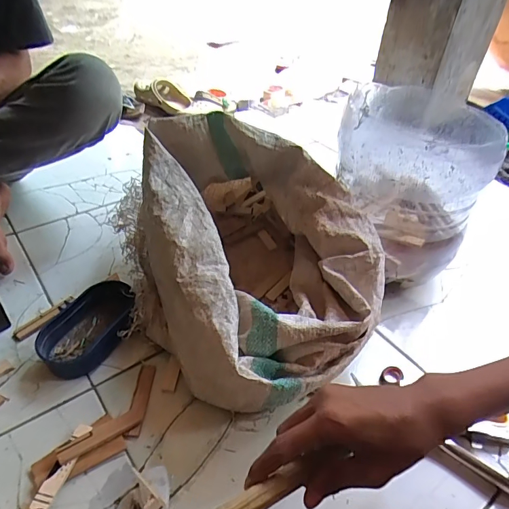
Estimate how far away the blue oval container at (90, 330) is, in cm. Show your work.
Endpoints: (47, 367), (134, 292)
Real size ≈ 16.6 cm
Size in pixels = √((134 - 47)² + (367 - 292)²) = 115 px
Focal length ≈ 410 px
Depth = focal length · real size / size in pixels = 410 · 16.6 / 115 = 59.2 cm
